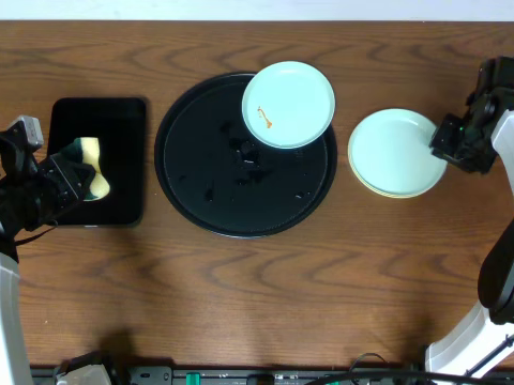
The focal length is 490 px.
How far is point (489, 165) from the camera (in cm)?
79.0
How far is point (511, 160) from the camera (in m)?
0.582
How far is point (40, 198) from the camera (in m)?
0.586
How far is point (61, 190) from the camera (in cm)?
60.7
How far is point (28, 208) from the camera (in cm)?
56.9
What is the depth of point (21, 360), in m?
0.442
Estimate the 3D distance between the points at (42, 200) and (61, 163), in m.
0.051
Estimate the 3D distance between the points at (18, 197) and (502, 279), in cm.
52.9
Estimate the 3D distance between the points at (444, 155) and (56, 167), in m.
0.603
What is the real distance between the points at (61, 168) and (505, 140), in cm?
54.6
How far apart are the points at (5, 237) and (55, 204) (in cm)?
13.5
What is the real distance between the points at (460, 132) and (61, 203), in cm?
59.8
